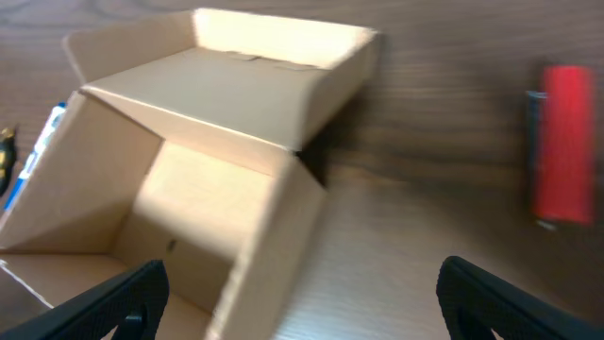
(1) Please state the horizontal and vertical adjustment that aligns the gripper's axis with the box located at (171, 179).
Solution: 128 mm to the left / 64 mm down
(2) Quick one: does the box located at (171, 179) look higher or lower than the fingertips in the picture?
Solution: higher
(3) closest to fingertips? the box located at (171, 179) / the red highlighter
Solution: closer: the red highlighter
